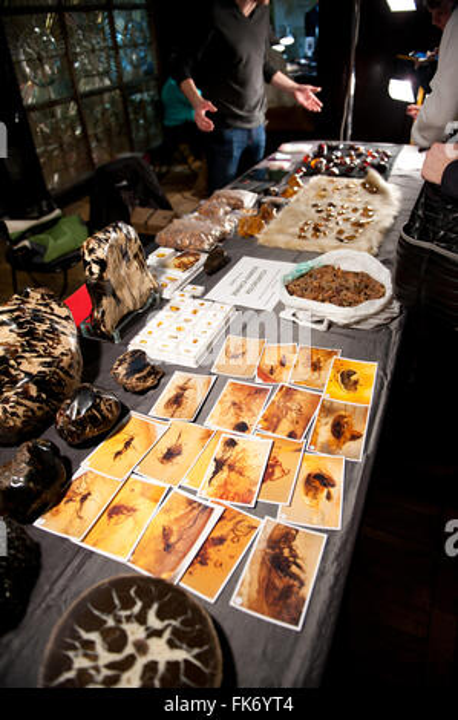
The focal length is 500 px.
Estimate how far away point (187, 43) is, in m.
1.579
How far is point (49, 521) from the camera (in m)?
0.716
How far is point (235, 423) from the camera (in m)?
0.831
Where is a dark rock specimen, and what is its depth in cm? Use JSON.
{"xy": [134, 639], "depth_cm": 57.4}
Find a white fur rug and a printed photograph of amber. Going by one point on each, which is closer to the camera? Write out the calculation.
White fur rug: pixel (336, 215), depth ≈ 142.2 cm
Printed photograph of amber: pixel (281, 573), depth ≈ 64.2 cm
Comparison: 64.2 < 142.2
Answer: printed photograph of amber
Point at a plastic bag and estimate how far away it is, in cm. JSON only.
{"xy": [331, 308], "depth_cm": 101.3}
